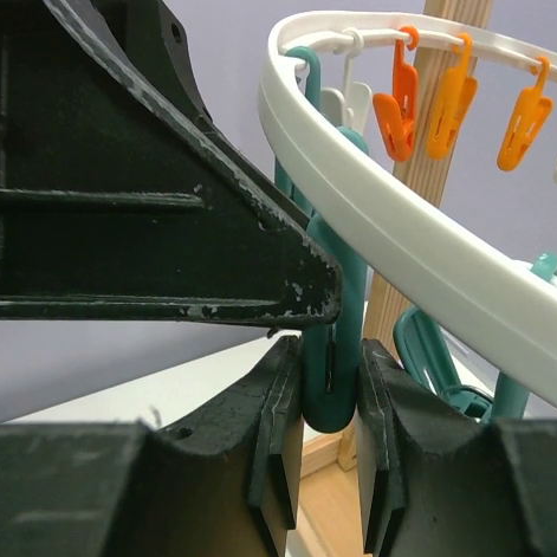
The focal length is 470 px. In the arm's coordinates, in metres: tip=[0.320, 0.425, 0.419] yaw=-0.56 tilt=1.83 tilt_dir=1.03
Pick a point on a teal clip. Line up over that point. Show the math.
Teal clip: at (332, 355)
Spot straight below the gripper: (323, 340)
Error right in the picture ≈ 0.001 m
Error up in the picture ≈ -0.030 m
Picture right, in the arm's axes = (cos(yaw), sin(yaw)) = (cos(-0.56), sin(-0.56)) = (0.847, -0.531)
Picture up, in the arm's axes = (-sin(yaw), cos(yaw)) = (0.531, 0.847)
Move = error right × picture right + error up × picture up = 0.001 × (0.847, -0.531) + (-0.030) × (0.531, 0.847) = (-0.015, -0.026) m
Goal = tip + move = (0.320, 0.425) + (-0.015, -0.026) = (0.305, 0.399) m
Distance to move = √((-0.015)² + (-0.026)²) = 0.030 m
Lined up already (within 0.02 m)? 0.030 ≥ 0.02, so no
